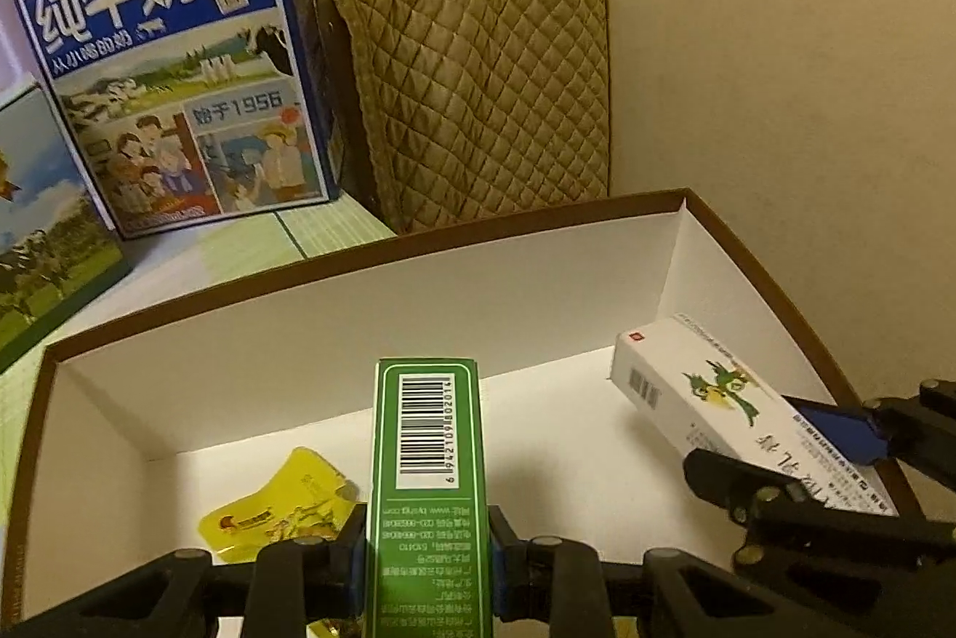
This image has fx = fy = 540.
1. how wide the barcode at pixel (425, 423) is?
1.5 cm
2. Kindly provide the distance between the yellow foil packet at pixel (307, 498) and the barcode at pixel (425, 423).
15.9 cm
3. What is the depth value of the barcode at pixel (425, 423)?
14.4 cm
